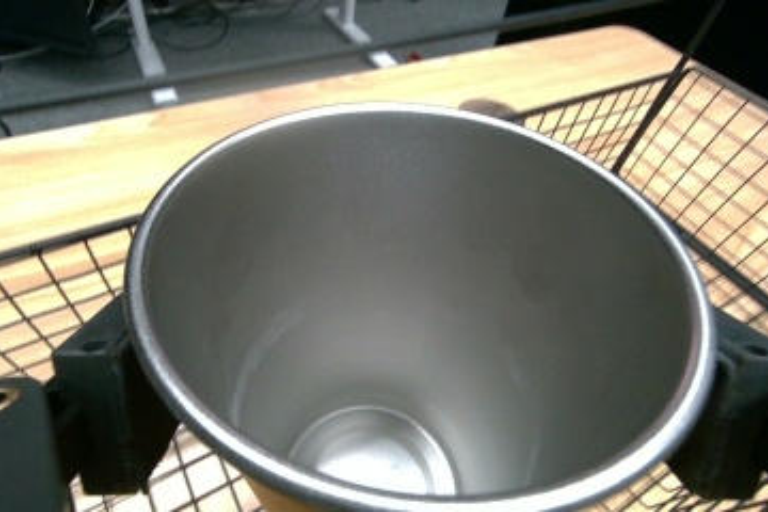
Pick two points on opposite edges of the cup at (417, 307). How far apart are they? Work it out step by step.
Real size ≈ 7.3 cm
Edge pixels: (129, 307), (709, 307)
Size in the image = 709 − 129 = 580 px
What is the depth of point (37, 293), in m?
0.208
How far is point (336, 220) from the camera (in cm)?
10.4
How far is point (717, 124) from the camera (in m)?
0.360
